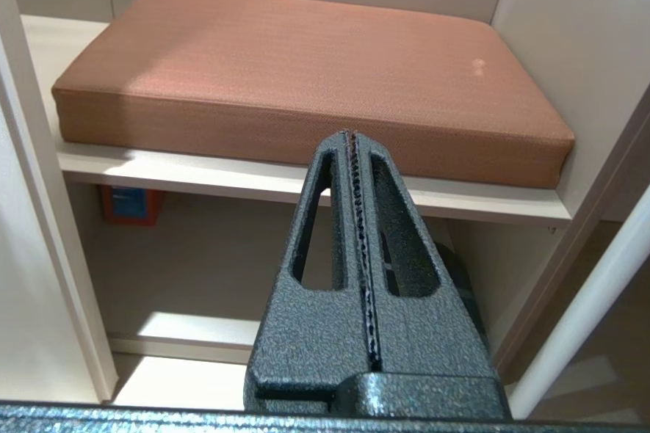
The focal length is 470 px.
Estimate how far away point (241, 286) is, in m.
0.910
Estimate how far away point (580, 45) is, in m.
0.627
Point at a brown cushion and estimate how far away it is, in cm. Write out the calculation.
Location: (224, 73)
Edges: (76, 59), (551, 105)
Size in the image = √((551 − 76)² + (105 − 59)²) = 477 px
Real size ≈ 66.0 cm
Distance from the camera = focal length × real size / size in the image = 470 × 66.0 / 477 = 65.0 cm
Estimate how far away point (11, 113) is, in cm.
44.8
